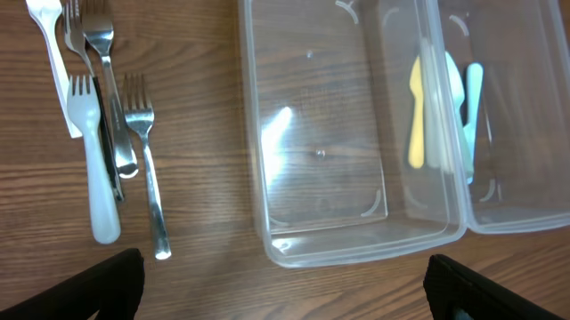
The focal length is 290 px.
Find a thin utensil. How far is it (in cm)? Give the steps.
Position in the image: (84, 109)
Edges: (78, 77), (107, 243)
Apparent size = sqrt((107 - 78)^2 + (243 - 77)^2) = 169 px
Actual size: about 15.7 cm
Distance from the camera = focal length * actual size / apparent size = 290 * 15.7 / 169 = 26.9 cm
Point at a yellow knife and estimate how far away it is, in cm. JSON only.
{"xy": [416, 155], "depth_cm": 36.8}
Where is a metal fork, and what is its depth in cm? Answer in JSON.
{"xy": [74, 36], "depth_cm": 27.2}
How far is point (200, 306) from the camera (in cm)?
27.3
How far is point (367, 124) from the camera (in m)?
0.356
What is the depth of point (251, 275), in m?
0.291
